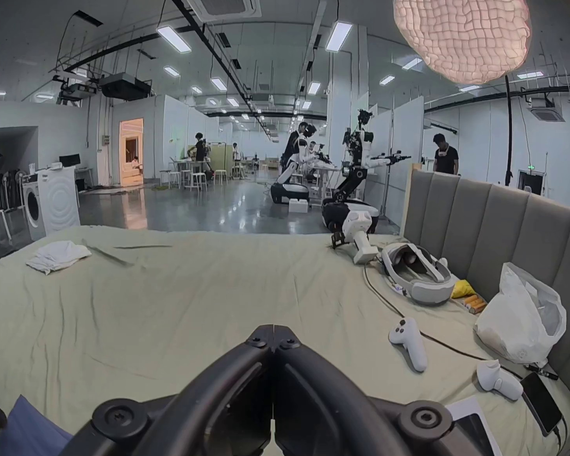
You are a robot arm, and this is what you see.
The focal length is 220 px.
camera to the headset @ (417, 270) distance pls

From the viewpoint of this photo, the headset @ (417, 270) is 70.0 cm away.

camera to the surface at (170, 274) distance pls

From the viewpoint of this photo, the surface at (170, 274) is 60.6 cm away.

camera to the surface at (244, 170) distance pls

From the viewpoint of this photo, the surface at (244, 170) is 668.3 cm away.

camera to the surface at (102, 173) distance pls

From the viewpoint of this photo, the surface at (102, 173) is 538.6 cm away.

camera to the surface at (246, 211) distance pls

From the viewpoint of this photo, the surface at (246, 211) is 344.4 cm away.

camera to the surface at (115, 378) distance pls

From the viewpoint of this photo, the surface at (115, 378) is 24.4 cm away.

